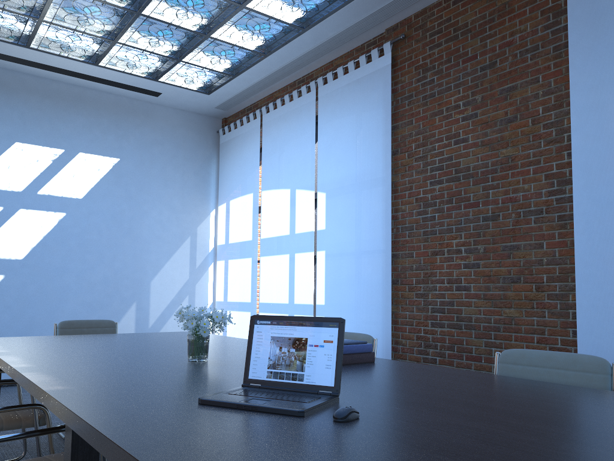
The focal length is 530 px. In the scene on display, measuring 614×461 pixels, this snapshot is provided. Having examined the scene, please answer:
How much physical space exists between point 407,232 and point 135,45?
3.79 m

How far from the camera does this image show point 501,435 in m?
1.38

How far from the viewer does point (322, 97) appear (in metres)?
6.35

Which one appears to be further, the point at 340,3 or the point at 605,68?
the point at 340,3

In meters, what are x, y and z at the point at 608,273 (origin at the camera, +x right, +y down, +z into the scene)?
(2.06, 0.15, 3.63)

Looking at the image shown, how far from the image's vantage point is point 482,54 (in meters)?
4.65

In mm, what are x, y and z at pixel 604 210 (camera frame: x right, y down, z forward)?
(2057, -282, 3678)

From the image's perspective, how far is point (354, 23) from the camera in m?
5.52

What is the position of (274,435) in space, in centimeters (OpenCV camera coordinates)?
(-8, 47, 136)

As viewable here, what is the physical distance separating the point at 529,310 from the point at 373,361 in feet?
6.16

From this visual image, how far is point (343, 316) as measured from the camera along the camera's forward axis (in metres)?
5.81

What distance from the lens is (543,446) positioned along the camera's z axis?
50.7 inches

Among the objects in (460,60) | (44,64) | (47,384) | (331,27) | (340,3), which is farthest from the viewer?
(44,64)

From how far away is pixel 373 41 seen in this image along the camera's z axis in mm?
5843

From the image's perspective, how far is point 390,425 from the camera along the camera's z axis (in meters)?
1.47

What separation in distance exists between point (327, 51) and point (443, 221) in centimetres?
262

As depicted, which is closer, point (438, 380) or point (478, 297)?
point (438, 380)

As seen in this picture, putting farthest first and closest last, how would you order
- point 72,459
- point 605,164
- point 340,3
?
point 340,3
point 605,164
point 72,459

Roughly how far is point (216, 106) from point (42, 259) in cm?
327

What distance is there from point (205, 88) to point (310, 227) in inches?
104

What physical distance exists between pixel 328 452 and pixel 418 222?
161 inches

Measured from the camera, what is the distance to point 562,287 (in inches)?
156

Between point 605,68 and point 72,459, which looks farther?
point 605,68
